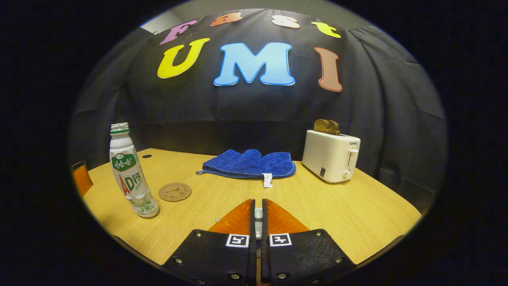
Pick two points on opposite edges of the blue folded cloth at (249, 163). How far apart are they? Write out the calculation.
True size ≈ 30.4 cm
Edges: (203, 163), (294, 163)
Size in the image = 294 - 203 = 91 px
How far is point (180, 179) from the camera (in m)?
0.304
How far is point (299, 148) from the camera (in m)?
0.569
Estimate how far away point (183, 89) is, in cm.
49.8
